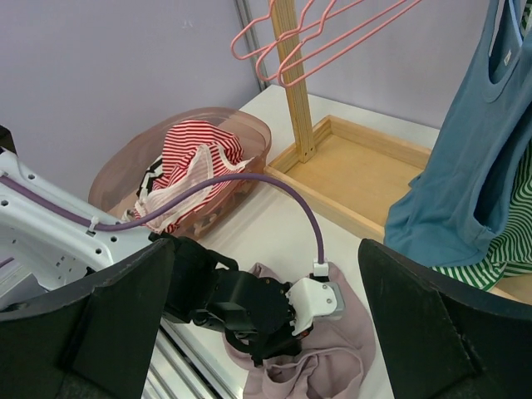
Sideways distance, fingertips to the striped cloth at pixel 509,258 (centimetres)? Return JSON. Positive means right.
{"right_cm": 31.2}
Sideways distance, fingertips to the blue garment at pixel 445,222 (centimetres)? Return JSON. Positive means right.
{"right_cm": 27.1}
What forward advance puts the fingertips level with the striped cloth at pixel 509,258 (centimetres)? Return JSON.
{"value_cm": 13.1}
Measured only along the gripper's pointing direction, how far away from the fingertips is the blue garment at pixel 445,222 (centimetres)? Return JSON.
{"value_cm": 21.1}
